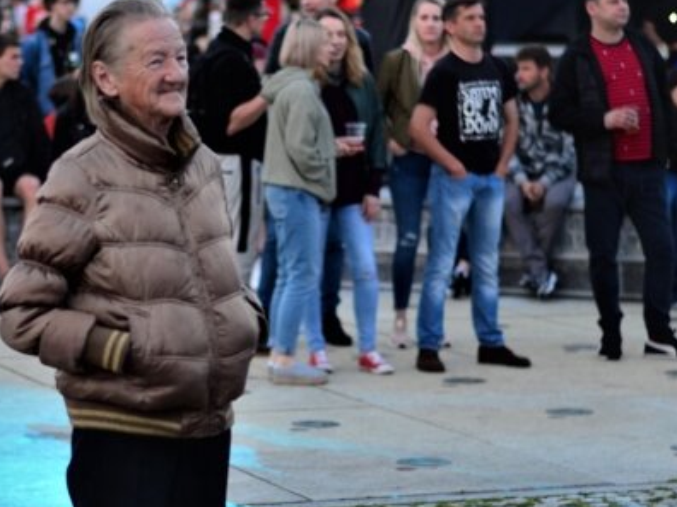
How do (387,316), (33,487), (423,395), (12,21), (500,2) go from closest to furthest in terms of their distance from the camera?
(33,487) → (423,395) → (387,316) → (500,2) → (12,21)

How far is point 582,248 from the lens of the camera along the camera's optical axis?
50.7 feet

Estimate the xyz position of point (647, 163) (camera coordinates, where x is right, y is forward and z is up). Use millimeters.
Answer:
(1592, 12359, 468)

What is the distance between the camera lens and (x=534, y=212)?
1536cm

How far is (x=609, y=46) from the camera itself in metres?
12.3

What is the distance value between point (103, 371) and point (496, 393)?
6.67 m

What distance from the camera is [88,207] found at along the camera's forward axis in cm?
474

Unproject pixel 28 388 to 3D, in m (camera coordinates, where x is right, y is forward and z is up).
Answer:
(-1.48, 11.31, -0.64)

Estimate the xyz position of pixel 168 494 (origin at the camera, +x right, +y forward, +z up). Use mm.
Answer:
(-345, 4826, -489)

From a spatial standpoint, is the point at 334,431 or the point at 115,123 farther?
the point at 334,431

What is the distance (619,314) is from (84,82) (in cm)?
789

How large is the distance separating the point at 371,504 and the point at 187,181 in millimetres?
3772

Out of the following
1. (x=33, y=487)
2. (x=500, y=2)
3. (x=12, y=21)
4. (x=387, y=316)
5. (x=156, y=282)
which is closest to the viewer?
(x=156, y=282)

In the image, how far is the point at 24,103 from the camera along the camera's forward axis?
50.9ft

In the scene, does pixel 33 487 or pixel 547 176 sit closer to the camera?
pixel 33 487

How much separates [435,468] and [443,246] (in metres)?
2.89

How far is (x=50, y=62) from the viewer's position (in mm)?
17549

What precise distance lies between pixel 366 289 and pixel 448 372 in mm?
682

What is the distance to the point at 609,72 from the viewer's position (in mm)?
12259

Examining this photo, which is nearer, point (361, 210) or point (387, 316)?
point (361, 210)

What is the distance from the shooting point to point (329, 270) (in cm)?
1257

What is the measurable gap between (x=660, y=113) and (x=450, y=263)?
1.37 metres

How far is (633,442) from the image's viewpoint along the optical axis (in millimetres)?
9874
